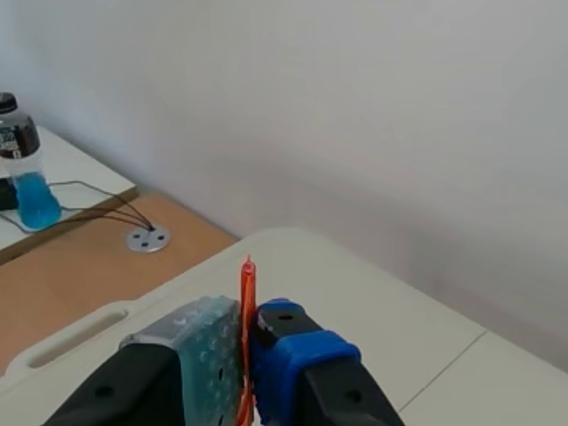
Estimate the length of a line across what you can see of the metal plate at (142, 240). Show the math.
True size ≈ 7.1 cm
Edges: (127, 238), (168, 238)
Size in the image = 168 - 127 = 41 px
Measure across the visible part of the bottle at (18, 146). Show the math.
True size ≈ 22.9 cm
Edges: (1, 94), (45, 228)
Size in the image = √((45 - 1)² + (228 - 94)²) = 141 px
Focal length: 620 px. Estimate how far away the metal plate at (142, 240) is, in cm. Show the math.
Depth = focal length × true size / size in the image = 620 × 7.1 / 41 = 107.4 cm
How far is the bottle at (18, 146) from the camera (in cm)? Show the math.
Depth = focal length × true size / size in the image = 620 × 22.9 / 141 = 100.7 cm
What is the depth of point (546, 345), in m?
0.732
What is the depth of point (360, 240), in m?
0.862
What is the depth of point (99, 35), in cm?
103.9
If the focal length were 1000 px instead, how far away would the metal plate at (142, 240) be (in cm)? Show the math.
Depth = focal length × true size / size in the image = 1000 × 7.1 / 41 = 173.2 cm
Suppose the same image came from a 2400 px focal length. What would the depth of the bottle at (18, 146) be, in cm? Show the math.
Depth = focal length × true size / size in the image = 2400 × 22.9 / 141 = 389.8 cm
